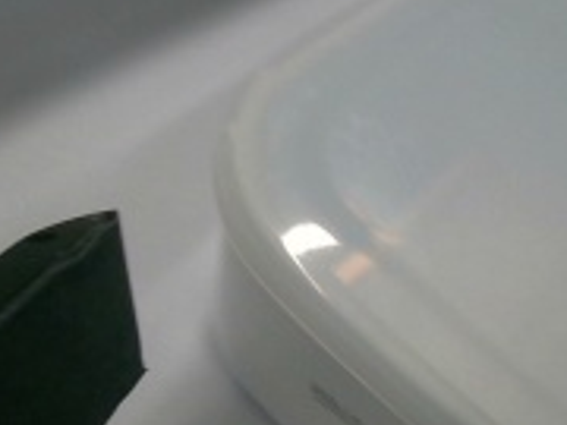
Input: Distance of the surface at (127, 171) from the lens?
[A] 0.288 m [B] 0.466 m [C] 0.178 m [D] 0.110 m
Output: C
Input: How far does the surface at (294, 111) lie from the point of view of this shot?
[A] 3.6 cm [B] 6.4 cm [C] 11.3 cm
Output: C
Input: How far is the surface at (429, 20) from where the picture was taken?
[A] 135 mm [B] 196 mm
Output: A
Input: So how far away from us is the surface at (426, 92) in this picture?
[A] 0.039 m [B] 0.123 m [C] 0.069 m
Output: B
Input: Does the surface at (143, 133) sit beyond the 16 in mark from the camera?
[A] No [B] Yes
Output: A
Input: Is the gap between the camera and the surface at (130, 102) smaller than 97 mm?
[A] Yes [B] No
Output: B
